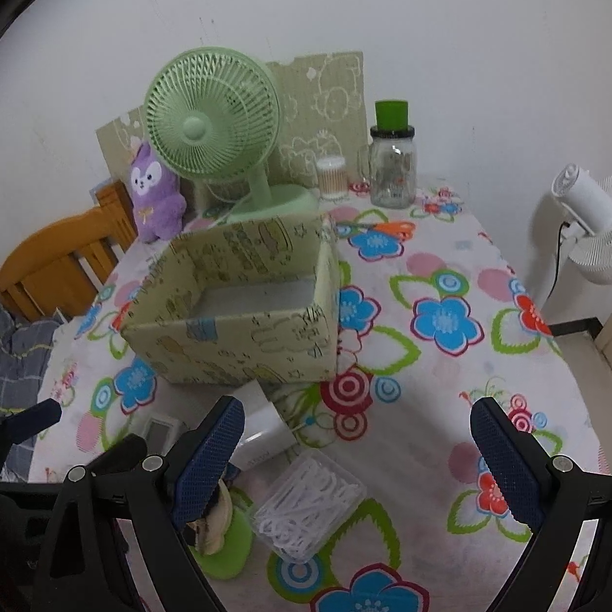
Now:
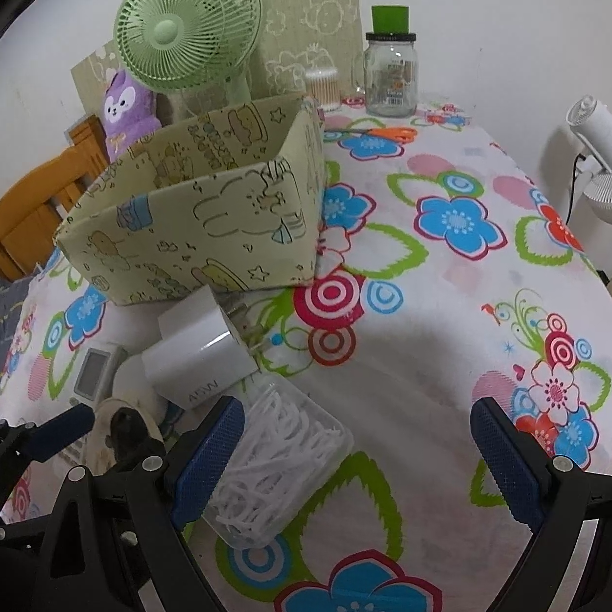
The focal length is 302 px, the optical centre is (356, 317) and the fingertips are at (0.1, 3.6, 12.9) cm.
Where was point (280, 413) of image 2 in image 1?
[316, 473]
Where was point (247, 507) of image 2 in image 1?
[294, 536]
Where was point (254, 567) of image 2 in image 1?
[296, 579]
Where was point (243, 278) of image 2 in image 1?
[283, 376]
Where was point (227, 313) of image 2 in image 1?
[274, 403]
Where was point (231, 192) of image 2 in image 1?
[281, 327]
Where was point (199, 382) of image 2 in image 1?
[256, 453]
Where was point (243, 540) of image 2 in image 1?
[289, 559]
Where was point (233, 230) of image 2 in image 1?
[280, 348]
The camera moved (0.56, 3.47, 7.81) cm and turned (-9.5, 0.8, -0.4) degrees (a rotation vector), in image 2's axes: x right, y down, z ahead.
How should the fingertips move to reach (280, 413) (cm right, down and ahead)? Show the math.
In image 1: (316, 473)
Lens distortion: large, but it has little effect on this depth
Corrected for the turn = (316, 473) rotated by (9.5, -0.8, 0.4) degrees = (314, 414)
Disparity in x = 314 - 280 = 34 px
Pixels from centre = 314 - 356 = -42 px
Depth = (focal length · move right - pixels from centre · move ahead) / disparity = (302 · 0.56 - (-42) · 7.81) / 34 = (169.12 - (-328.02)) / 34 = 497.14 / 34 = 14.6 cm
Right of the camera ≈ -3.9 cm
Down from the camera ≈ 4.9 cm
Offset = (right, down, depth) - fingertips = (-3.9, 4.9, 14.6) - (0.1, 3.6, 12.9) = (-4.0, 1.3, 1.7) cm
Is that point where the fingertips would close? maybe
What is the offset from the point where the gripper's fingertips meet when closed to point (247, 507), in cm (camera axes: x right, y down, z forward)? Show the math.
In image 1: (294, 536)
Lens distortion: too large to triangulate
Estimated depth ≈ 12.0 cm
Right of the camera ≈ -5.4 cm
Down from the camera ≈ 9.4 cm
Offset = (right, down, depth) - fingertips = (-5.4, 9.4, 12.0) - (0.1, 3.6, 12.9) = (-5.5, 5.8, -0.9) cm
Is that point where the fingertips would close? no
